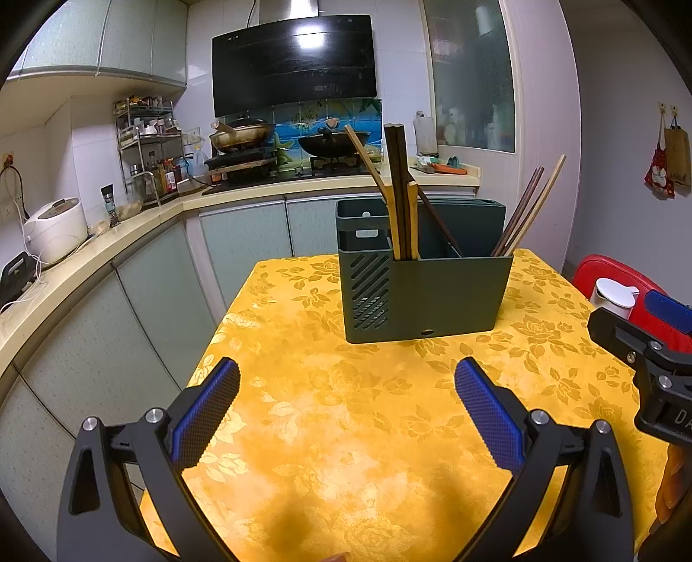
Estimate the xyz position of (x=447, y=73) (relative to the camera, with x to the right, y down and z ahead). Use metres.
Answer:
(0.510, -1.064, 0.930)

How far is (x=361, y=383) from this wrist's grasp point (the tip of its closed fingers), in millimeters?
166

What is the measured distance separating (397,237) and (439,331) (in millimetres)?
150

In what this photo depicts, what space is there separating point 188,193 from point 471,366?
1402 millimetres

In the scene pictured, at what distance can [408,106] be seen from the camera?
1215 millimetres

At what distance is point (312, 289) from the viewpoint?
0.46m

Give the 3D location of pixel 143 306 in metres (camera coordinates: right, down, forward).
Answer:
(-0.639, 0.062, 0.670)

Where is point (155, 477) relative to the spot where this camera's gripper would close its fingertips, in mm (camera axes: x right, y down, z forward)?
(-47, 13, -90)

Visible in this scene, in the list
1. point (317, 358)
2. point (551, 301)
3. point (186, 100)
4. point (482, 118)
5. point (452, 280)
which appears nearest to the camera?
point (452, 280)

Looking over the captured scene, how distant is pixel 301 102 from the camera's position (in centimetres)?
118.7

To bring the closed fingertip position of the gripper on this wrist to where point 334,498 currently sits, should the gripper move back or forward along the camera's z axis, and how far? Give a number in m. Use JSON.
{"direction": "forward", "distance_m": 0.038}

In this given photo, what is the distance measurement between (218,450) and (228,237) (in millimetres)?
931

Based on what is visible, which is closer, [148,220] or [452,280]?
[452,280]

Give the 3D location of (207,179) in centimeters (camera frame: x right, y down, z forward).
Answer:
(-73.2, -57.6, 120.0)

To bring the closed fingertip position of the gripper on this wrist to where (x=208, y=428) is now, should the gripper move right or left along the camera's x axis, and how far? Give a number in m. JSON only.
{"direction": "left", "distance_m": 0.049}

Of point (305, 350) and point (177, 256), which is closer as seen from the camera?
point (305, 350)

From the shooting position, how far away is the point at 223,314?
1.19m

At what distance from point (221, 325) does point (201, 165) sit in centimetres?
126.8

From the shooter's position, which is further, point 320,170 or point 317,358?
point 320,170

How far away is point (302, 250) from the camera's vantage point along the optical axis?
1039 mm

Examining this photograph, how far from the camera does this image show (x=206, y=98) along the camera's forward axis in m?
1.10

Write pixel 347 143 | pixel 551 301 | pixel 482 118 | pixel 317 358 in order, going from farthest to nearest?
pixel 347 143, pixel 482 118, pixel 551 301, pixel 317 358

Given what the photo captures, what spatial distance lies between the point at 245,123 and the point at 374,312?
1.11m

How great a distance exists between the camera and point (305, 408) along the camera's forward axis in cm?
25.4

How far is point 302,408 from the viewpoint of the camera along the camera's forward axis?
25.4 cm

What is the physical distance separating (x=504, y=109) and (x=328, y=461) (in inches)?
40.25

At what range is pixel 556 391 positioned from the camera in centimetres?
22.1
